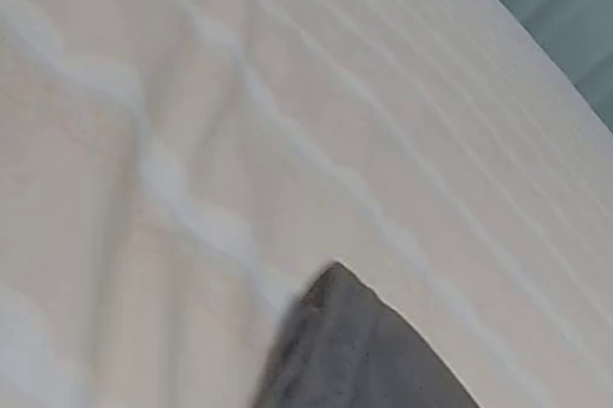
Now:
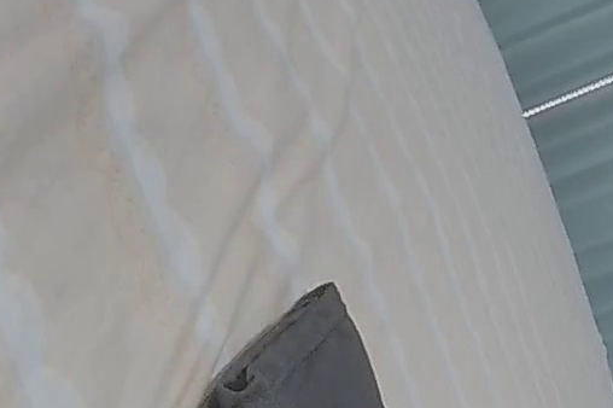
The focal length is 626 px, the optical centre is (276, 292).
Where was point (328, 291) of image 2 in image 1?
[333, 279]
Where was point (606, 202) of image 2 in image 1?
[581, 20]
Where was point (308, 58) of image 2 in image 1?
out of view
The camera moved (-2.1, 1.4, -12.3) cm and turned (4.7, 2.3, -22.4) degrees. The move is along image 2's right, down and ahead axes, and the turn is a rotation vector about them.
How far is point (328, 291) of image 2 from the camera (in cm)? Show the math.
Same point in image 1: (333, 279)
Lens distortion: small
Without the rotation = (333, 279) rotated by (-4.7, -2.3, 22.4) degrees = (299, 347)
Disparity in y = 347 - 291 = 56 px
Pixels from centre = 347 - 292 = 55 px
Depth = (focal length * move down - pixels from centre * move ahead) / disparity = (626 * 1.4 - 55 * (-12.3)) / 56 = (876.4 - (-676.5)) / 56 = 1552.9 / 56 = 27.7 cm
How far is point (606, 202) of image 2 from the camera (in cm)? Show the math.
Same point in image 1: (581, 20)
Lens distortion: too large to triangulate
Depth by eye ≈ 157.0 cm
